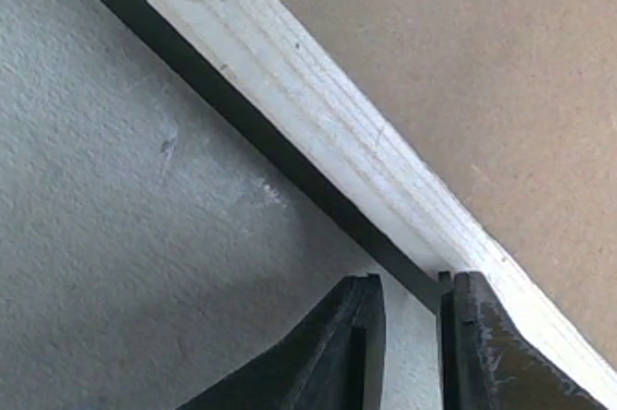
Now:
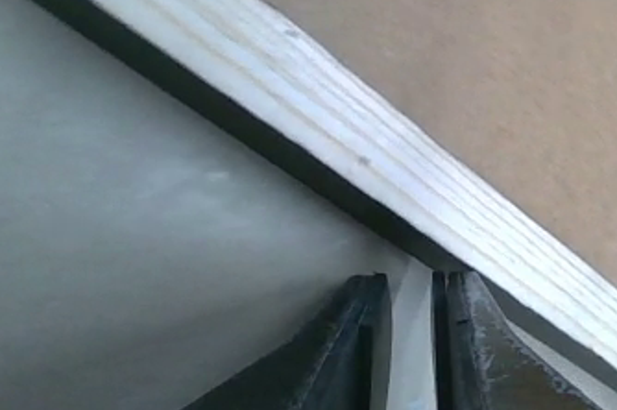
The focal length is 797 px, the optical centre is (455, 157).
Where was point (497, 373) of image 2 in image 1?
on the gripper
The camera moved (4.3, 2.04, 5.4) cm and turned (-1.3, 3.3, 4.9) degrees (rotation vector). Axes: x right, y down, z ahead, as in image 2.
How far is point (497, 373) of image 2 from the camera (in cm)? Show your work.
Same point in image 1: it moves with the camera, so can't triangulate
Depth by eye: about 9.4 cm
